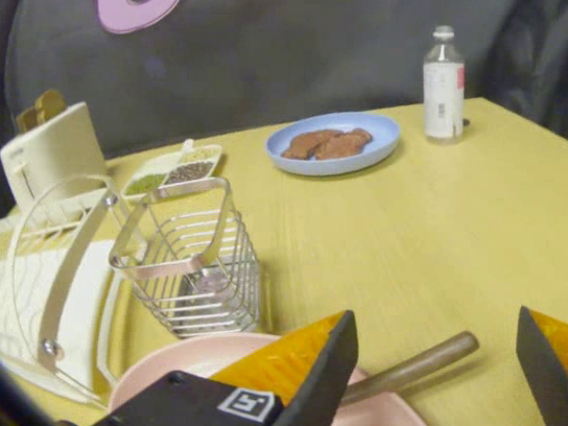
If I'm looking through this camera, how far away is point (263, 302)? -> Its depth is about 28 centimeters.
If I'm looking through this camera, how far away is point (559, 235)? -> Its depth is about 23 centimeters.
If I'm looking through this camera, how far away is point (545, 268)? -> Its depth is about 20 centimeters.
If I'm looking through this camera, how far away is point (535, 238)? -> Its depth is about 24 centimeters.
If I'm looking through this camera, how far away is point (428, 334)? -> Its depth is about 20 centimeters.
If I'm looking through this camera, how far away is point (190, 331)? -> Its depth is about 24 centimeters.
